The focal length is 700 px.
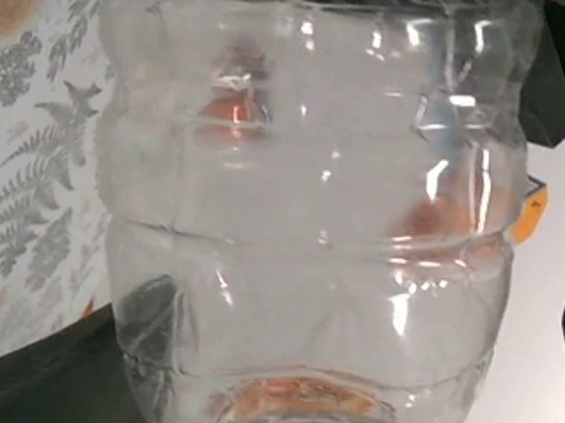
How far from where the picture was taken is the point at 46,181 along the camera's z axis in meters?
0.531

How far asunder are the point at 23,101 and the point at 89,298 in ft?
0.952

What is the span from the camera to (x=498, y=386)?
68.1cm

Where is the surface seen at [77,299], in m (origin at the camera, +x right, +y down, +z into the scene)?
(-0.189, 0.083, 0.682)

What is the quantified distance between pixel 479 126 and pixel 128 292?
60 mm

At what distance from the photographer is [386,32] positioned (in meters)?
0.088

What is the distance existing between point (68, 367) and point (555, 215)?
0.673 m

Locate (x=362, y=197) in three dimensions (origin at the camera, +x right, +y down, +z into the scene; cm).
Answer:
(1.2, -0.2, 10.0)

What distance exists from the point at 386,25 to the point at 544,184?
2.195 feet

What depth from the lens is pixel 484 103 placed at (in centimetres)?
9.6

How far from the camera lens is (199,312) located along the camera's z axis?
107 millimetres

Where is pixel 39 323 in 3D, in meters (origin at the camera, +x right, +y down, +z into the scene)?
(-0.208, 0.097, 0.638)

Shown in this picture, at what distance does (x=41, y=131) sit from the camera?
0.495 metres

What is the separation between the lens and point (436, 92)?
93 mm

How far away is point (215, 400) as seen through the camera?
111 millimetres

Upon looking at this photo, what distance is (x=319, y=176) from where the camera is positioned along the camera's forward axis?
0.100 m

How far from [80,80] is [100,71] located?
0.067 ft
